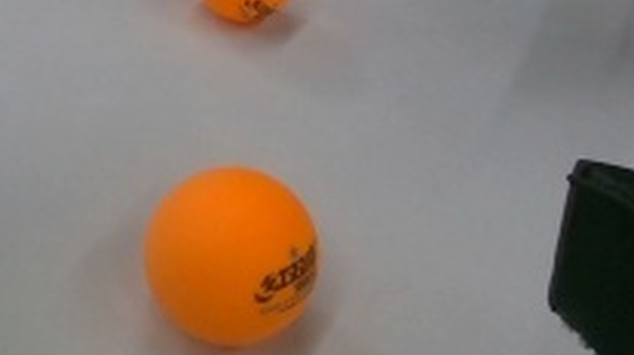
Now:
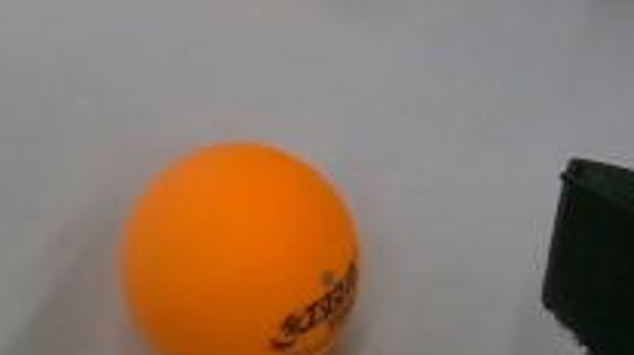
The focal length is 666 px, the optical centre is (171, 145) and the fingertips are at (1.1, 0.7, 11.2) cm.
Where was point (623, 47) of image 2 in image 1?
[537, 113]
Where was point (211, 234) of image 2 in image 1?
[210, 220]
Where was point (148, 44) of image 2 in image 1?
[157, 111]
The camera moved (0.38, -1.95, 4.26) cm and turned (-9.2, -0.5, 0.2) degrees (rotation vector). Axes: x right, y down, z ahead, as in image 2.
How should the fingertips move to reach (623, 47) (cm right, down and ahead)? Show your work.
Same point in image 1: (537, 113)
Lens distortion: small
Corrected for the turn = (537, 113) rotated by (9.2, 0.5, -0.2) degrees = (552, 2)
Shift in x = 552 − 623 = -71 px
Pixels from centre = 552 − 171 = 381 px
Depth = (focal length × move right − pixels from centre × move ahead) ÷ shift = (666 × 0.38 − 381 × 4.26) ÷ (-71) = (253.08 − 1623.06) ÷ (-71) = -1369.98 ÷ (-71) = 19.3 cm
Right of the camera = (x − centre x) × depth ÷ focal length = (623 − 171) × 19.3 ÷ 666 = 13.1 cm
Down from the camera = (y − centre y) × depth ÷ focal length = (47 − 145) × 19.3 ÷ 666 = -2.8 cm
From the fingertips = (right, down, depth) − fingertips = (13.1, -2.8, 19.3) − (1.1, 0.7, 11.2) = (12.0, -3.5, 8.1) cm
Is that point where the fingertips would close? no
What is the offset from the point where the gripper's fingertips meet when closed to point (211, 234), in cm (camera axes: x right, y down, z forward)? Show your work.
Same point in image 1: (210, 220)
Lens distortion: small
Corrected for the turn = (210, 220) rotated by (9.2, 0.5, -0.2) degrees = (216, 113)
Shift in y = 113 − 234 = -121 px
Pixels from centre = 113 − 145 = -32 px
Depth = (focal length × move down − pixels from centre × move ahead) ÷ shift = (666 × (-1.95) − (-32) × 4.26) ÷ (-121) = (-1298.7 − (-136.32)) ÷ (-121) = -1162.38 ÷ (-121) = 9.6 cm
Right of the camera = (x − centre x) × depth ÷ focal length = (211 − 171) × 9.6 ÷ 666 = 0.6 cm
Down from the camera = (y − centre y) × depth ÷ focal length = (234 − 145) × 9.6 ÷ 666 = 1.3 cm
From the fingertips = (right, down, depth) − fingertips = (0.6, 1.3, 9.6) − (1.1, 0.7, 11.2) = (-0.5, 0.6, -1.6) cm
Is that point where the fingertips would close? yes
